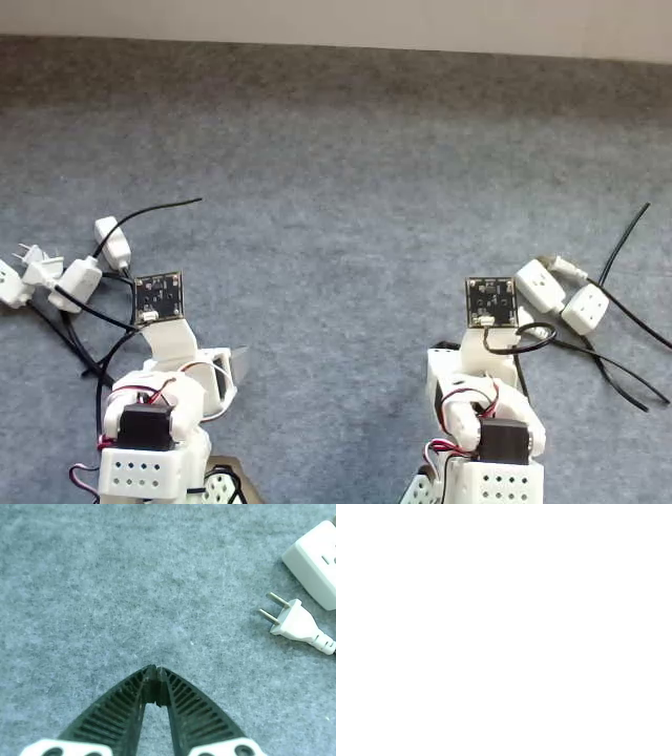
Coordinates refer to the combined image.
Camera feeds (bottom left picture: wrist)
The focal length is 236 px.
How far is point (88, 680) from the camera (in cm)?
14.2
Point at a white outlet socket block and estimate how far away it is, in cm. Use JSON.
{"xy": [315, 562], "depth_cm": 13.8}
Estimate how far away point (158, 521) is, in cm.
16.2
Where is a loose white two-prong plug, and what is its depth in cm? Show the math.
Location: (294, 624)
Endpoints: (293, 640), (305, 609)
Size in the image = sqrt((305 - 293)**2 + (640 - 609)**2) = 33 px
Physical size ~ 2.0 cm
Depth = focal length * physical size / size in the image = 236 * 2.0 / 33 = 14.3 cm
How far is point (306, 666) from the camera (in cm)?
14.8
